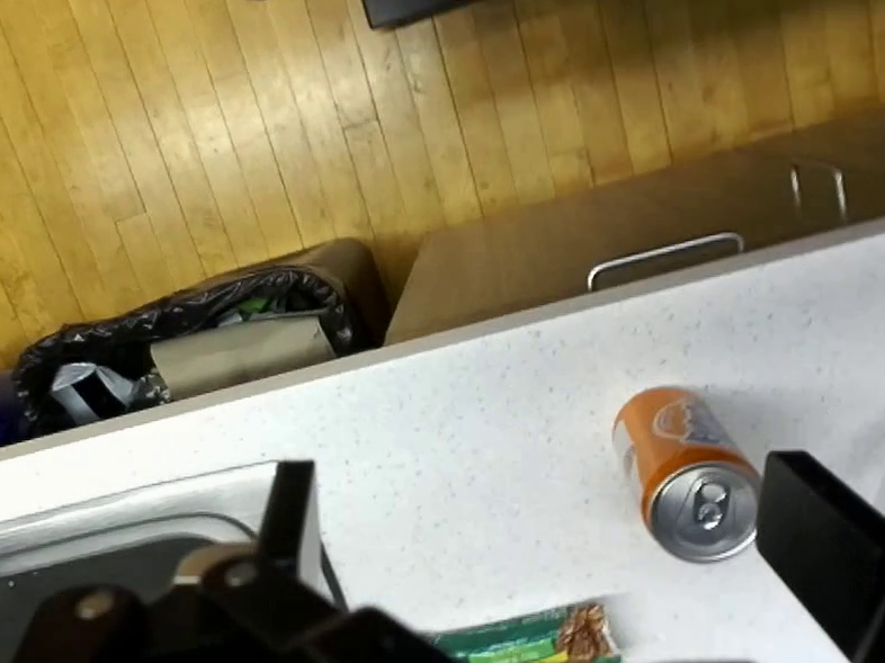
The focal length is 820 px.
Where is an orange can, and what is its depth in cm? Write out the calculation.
Location: (695, 480)
Edge pixels: (641, 508), (731, 440)
Apparent span = sqrt((731 - 641)^2 + (508 - 440)^2) = 113 px
Physical span: about 5.6 cm
Distance = focal length * physical span / apparent span = 820 * 5.6 / 113 = 40.6 cm
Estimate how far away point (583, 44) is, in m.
1.214
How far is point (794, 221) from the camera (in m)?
0.670
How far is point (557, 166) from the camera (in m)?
1.276
